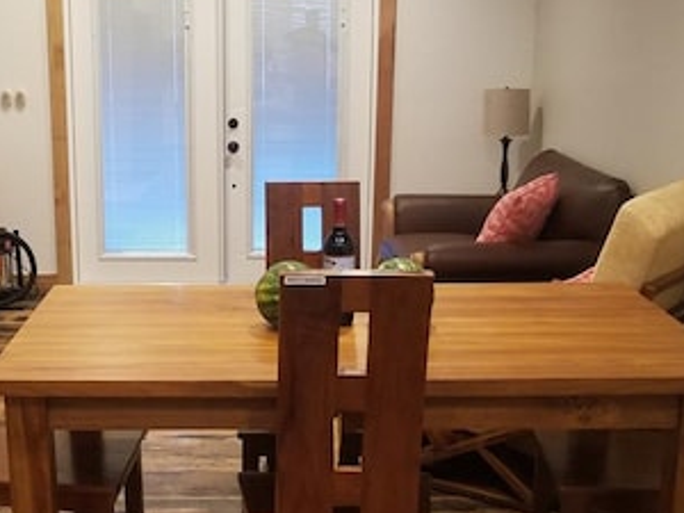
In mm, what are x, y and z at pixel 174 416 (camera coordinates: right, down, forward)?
(-334, 317, 2013)

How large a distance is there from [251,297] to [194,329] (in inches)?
12.0

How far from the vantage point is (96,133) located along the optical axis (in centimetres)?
574

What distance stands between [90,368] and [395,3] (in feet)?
13.3

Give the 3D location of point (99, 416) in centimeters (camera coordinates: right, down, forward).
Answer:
(-49, 32, 201)

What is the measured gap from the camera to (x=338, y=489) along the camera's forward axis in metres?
2.07

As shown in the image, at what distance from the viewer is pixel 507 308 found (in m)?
2.53

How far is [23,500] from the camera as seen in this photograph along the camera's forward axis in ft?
6.81

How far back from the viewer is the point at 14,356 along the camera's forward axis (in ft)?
6.85

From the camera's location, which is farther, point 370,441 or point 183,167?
point 183,167

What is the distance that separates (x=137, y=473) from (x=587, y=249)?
209cm

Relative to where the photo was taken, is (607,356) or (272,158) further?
(272,158)

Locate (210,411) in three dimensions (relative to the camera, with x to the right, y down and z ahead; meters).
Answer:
(-0.26, 0.31, 2.01)

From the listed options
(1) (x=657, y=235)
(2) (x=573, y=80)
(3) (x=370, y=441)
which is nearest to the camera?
(3) (x=370, y=441)

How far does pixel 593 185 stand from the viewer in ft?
13.9

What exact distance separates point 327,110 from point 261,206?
665mm

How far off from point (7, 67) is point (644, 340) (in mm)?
4302

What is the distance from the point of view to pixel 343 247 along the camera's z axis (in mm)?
2720

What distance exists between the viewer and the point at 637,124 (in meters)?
4.25

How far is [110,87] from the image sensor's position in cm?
569

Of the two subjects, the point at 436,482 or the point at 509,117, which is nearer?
the point at 436,482

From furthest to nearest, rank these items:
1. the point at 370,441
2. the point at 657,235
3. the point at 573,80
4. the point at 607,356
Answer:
the point at 573,80 → the point at 657,235 → the point at 607,356 → the point at 370,441

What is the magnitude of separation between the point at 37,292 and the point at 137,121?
3.74 ft
